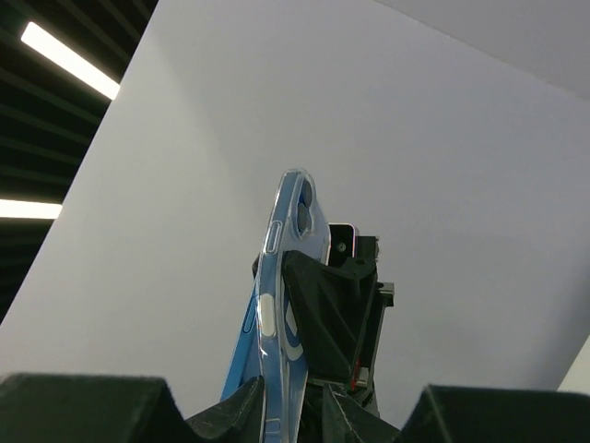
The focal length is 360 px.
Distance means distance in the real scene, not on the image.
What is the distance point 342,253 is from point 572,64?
498 mm

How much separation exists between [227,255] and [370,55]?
360mm

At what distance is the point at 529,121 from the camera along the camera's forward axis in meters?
0.516

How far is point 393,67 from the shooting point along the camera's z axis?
523 millimetres

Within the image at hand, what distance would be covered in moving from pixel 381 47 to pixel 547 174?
301mm

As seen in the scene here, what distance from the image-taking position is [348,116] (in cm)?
52.8

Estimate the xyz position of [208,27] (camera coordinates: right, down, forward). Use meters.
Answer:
(-0.123, -0.281, 0.524)

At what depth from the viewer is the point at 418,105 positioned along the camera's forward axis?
1.714ft

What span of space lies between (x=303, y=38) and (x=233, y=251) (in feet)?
1.082

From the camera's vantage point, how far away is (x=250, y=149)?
538 mm

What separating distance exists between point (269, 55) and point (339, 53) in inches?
4.05

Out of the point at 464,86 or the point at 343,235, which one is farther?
the point at 464,86

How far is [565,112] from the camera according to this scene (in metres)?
0.515

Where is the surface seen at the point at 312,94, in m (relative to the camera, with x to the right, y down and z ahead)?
(0.028, -0.183, 0.529)

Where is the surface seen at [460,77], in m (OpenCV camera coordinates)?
(0.242, -0.205, 0.520)

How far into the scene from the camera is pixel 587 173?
512 millimetres

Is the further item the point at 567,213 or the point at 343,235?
the point at 567,213

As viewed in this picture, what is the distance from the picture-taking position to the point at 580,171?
0.513m

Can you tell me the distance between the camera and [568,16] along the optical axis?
1.572 ft

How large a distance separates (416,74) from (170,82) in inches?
14.15
